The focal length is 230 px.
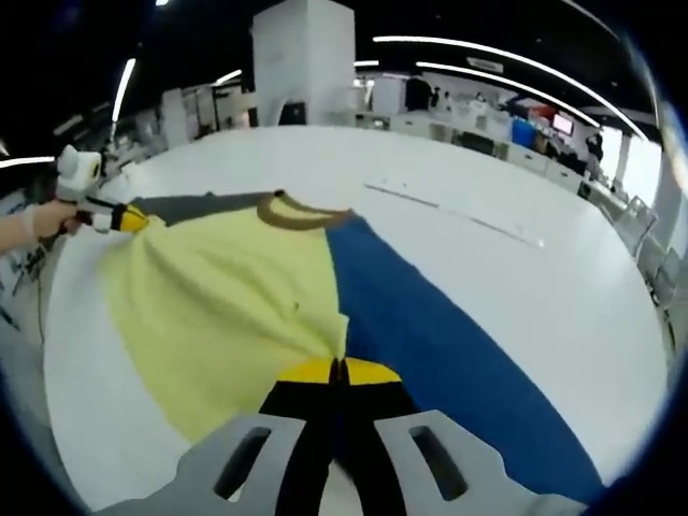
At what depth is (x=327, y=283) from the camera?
0.607ft

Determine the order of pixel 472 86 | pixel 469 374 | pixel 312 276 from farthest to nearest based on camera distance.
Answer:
1. pixel 472 86
2. pixel 312 276
3. pixel 469 374

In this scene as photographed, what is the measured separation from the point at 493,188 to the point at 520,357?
1.271ft

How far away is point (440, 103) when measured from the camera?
4503mm

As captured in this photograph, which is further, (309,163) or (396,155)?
(396,155)

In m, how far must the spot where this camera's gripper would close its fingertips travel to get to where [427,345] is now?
0.05

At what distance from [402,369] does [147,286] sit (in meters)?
0.25

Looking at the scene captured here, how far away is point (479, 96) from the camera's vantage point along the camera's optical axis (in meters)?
3.61

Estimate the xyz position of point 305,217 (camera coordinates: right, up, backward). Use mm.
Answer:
(-41, 50, -268)

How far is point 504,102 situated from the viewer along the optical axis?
404.7cm

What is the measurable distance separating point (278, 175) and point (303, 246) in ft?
0.82

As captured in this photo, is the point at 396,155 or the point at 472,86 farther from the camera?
the point at 472,86

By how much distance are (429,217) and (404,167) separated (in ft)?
0.72

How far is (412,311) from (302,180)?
307 mm

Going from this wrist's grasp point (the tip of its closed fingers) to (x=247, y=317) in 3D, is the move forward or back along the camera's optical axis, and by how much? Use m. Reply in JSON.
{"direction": "forward", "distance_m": 0.020}

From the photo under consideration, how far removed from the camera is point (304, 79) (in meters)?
2.05

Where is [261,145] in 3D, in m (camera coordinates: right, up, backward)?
(-0.270, 0.392, -0.687)

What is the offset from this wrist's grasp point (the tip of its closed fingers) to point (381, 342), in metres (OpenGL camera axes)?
(0.016, 0.001, -0.013)

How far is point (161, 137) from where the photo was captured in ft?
12.52

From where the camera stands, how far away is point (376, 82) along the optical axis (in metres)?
1.79

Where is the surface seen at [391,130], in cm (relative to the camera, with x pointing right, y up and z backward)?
(51.3, 127.2, -196.3)

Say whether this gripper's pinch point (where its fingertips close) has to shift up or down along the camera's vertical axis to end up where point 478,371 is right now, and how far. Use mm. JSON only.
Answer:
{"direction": "down", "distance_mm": 19}

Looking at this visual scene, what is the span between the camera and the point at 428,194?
332 mm

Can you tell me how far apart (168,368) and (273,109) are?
165.9 centimetres

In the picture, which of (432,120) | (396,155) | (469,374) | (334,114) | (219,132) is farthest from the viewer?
(334,114)

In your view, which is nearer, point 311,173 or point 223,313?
point 223,313

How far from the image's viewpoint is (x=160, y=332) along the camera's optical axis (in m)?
0.14
